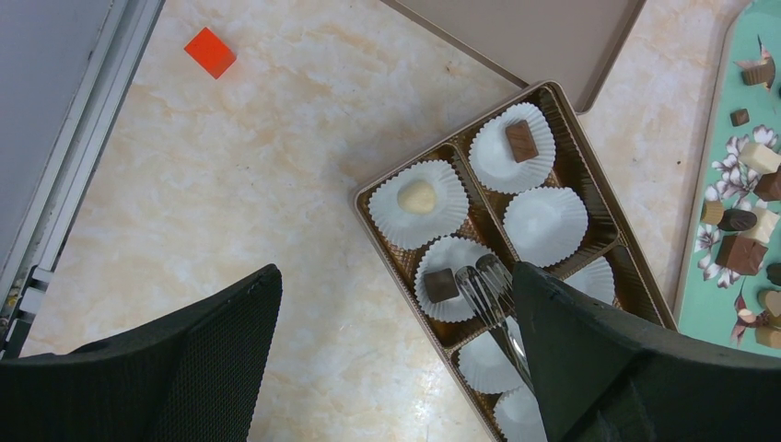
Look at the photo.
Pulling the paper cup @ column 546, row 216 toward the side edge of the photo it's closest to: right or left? right
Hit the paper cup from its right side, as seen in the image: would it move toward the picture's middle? yes
